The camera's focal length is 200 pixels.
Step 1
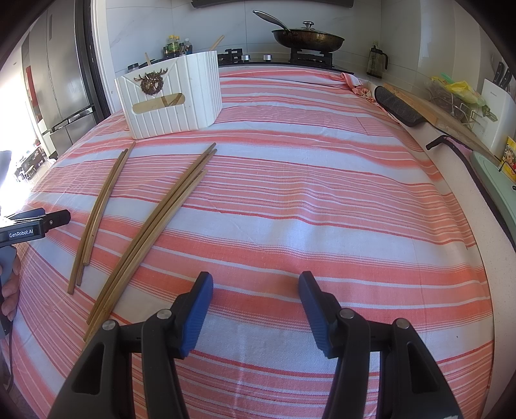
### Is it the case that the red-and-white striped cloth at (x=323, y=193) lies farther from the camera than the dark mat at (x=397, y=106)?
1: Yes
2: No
2

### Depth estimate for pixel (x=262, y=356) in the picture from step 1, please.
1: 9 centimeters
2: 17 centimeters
1

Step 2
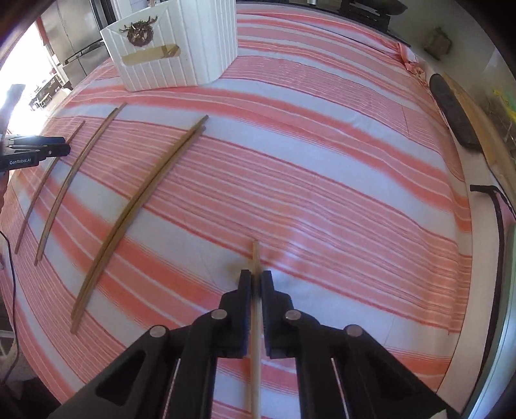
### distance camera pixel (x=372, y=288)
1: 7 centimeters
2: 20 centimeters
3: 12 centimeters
3

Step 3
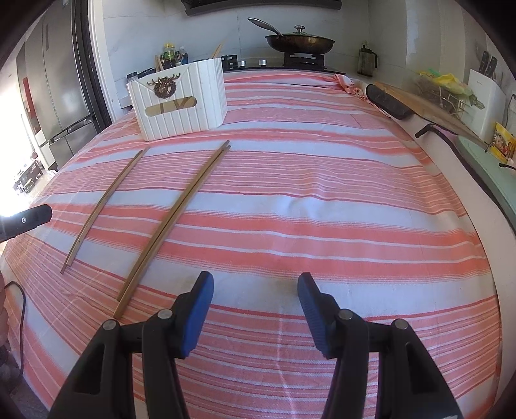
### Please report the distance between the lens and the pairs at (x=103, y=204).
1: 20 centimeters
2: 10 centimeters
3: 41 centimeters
1

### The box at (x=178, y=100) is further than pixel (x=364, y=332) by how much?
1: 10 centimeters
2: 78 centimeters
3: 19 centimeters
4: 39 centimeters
3

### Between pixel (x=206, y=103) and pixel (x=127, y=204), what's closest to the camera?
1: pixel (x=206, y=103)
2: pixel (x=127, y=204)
2

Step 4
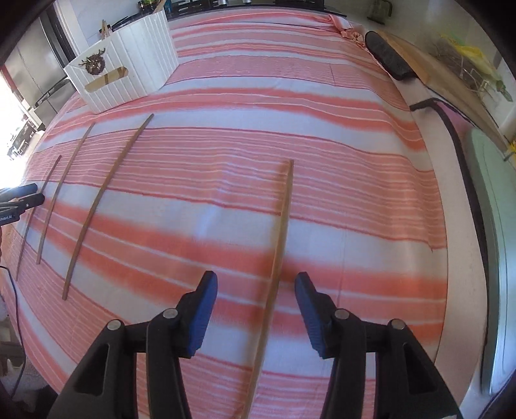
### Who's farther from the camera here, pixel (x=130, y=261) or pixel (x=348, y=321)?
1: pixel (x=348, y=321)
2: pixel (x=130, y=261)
2

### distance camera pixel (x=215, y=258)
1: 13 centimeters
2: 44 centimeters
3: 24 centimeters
1

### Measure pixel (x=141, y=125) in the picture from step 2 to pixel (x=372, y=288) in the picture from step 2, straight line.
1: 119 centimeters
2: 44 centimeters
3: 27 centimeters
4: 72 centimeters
3

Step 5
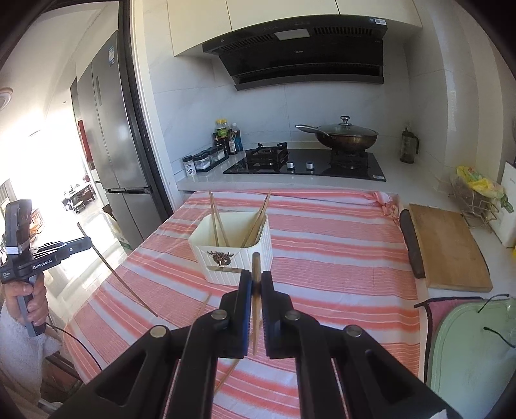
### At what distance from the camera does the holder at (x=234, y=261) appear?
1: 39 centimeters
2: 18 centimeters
1

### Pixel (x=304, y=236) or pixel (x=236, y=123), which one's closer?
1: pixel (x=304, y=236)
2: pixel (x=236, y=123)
1

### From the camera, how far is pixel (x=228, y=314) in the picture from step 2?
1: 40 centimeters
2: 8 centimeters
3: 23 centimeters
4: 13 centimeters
2

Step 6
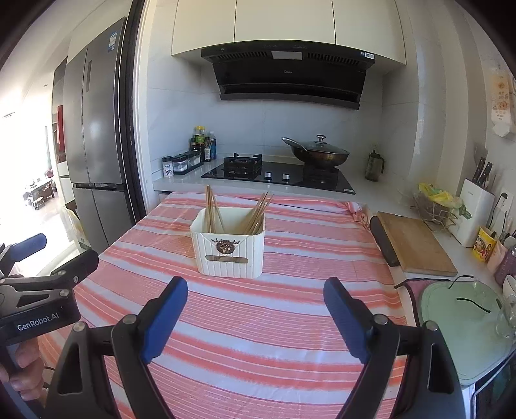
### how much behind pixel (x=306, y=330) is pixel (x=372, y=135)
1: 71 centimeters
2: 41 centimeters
1

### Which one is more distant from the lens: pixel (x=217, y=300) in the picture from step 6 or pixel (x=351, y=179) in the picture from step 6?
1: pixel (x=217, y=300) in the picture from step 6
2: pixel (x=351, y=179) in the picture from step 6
2

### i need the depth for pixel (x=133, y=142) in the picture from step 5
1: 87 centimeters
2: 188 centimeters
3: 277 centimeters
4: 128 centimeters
1

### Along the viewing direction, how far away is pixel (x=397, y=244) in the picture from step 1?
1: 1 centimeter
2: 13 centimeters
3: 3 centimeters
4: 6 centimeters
2

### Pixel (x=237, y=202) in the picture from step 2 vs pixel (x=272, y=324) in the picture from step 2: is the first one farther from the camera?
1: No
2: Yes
2

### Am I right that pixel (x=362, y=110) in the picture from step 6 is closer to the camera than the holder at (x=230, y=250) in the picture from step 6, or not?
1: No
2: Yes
1

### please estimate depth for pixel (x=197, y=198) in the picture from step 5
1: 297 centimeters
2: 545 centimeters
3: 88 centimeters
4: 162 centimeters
3

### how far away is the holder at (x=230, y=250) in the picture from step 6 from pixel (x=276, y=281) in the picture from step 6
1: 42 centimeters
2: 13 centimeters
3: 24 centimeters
2

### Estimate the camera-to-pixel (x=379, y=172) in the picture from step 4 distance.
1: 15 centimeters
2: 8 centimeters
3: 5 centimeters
1

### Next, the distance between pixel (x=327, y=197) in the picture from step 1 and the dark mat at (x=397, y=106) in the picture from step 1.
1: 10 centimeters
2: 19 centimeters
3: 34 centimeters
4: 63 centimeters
3

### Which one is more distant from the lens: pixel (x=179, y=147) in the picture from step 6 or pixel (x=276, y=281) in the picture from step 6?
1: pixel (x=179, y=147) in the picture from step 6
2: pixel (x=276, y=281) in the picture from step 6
1

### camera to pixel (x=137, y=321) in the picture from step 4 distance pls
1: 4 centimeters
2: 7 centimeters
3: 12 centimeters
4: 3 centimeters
3

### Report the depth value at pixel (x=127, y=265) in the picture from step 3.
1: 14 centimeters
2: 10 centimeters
1

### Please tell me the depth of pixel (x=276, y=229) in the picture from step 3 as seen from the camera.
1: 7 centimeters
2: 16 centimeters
2

